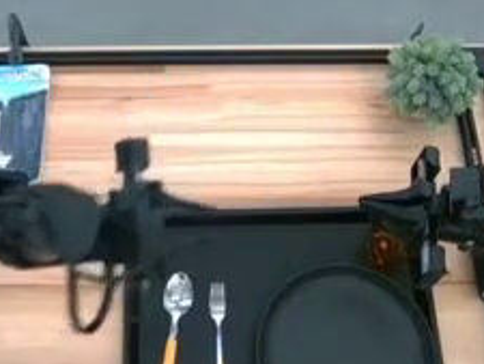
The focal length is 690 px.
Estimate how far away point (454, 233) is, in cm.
83.1
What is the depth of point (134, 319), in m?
0.657
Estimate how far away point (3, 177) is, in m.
0.615
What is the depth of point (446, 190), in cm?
83.7
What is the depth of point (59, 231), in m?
0.551
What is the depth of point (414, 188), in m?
0.841
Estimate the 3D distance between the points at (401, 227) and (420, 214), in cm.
4.1
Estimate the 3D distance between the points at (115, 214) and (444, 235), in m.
0.435
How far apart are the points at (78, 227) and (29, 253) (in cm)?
5.6
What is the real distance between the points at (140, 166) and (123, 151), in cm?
2.3
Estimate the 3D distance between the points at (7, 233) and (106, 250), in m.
0.092
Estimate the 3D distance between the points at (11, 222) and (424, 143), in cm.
53.9
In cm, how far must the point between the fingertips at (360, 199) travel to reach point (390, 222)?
4.8
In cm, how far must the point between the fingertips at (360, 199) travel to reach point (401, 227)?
6.1
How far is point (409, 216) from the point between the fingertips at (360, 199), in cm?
6.3
